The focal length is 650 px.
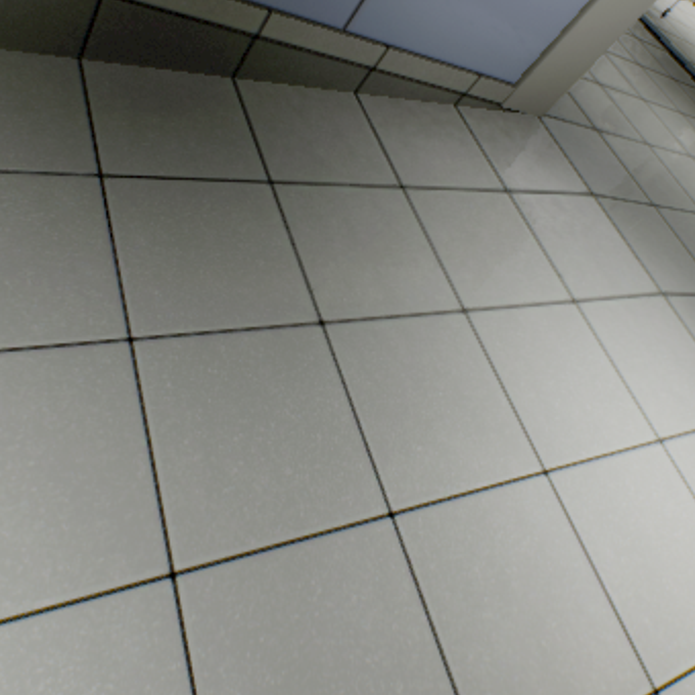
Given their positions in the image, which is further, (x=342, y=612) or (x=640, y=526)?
(x=640, y=526)

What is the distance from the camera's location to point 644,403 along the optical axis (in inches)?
85.5

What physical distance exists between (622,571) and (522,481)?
317mm

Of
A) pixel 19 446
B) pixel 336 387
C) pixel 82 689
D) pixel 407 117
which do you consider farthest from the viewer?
pixel 407 117

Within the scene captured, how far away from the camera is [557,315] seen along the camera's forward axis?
221 centimetres

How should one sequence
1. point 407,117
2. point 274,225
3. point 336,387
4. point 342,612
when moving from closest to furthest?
point 342,612, point 336,387, point 274,225, point 407,117

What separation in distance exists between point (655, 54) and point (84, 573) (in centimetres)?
553

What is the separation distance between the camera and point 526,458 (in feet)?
6.03

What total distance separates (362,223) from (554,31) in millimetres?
1260

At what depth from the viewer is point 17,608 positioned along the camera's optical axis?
117 centimetres

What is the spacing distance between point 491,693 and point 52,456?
3.28 feet

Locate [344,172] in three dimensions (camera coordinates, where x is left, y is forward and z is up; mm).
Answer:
(13, 2112, 591)

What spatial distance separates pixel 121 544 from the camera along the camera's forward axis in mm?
1291

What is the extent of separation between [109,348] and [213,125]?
86 centimetres

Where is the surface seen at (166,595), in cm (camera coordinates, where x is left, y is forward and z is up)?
(33, 129, -44)

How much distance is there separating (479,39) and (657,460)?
1.58 metres

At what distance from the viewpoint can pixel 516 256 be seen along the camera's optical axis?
7.48 feet

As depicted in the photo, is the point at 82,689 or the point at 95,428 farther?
the point at 95,428

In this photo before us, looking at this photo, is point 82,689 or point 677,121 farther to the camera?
point 677,121

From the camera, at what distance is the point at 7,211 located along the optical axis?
1.50 m

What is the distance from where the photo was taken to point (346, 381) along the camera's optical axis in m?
1.70

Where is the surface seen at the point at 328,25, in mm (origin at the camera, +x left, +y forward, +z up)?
(67, 2067, 1100)

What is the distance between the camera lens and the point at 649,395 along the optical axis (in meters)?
2.20
